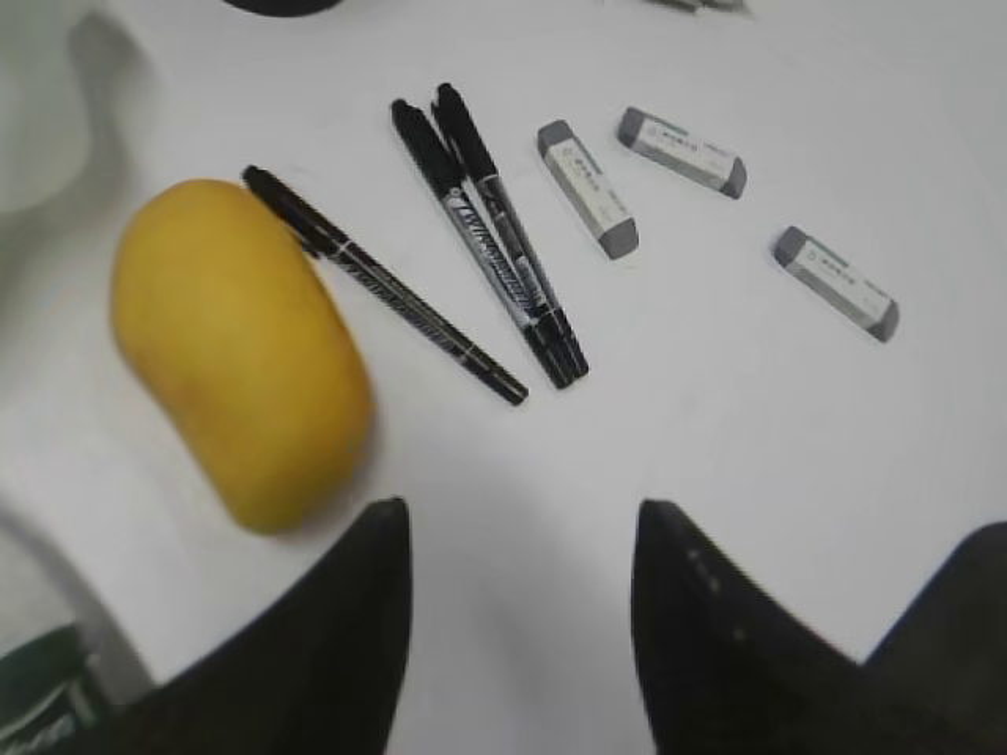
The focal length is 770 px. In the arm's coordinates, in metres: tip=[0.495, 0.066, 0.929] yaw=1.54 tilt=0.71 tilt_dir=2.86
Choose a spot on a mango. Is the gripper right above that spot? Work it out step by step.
Mango: pixel (238, 370)
Going straight down, the gripper lands at: (416, 591)
Offset right in the picture ≈ -0.060 m
Offset up in the picture ≈ 0.060 m
Picture right, in the arm's axes = (cos(yaw), sin(yaw)) = (cos(1.54), sin(1.54)) = (0.031, 1.000)
Picture up, in the arm's axes = (-sin(yaw), cos(yaw)) = (-1.000, 0.031)
Move = offset right × picture right + offset up × picture up = -0.060 × (0.031, 1.000) + 0.060 × (-1.000, 0.031) = (-0.062, -0.058) m
Target = tip + move = (0.495, 0.066) + (-0.062, -0.058) = (0.433, 0.008) m
Length of the move = √((-0.062)² + (-0.058)²) = 0.085 m
Lined up (within 0.02 m)? 0.085 ≥ 0.02, so no
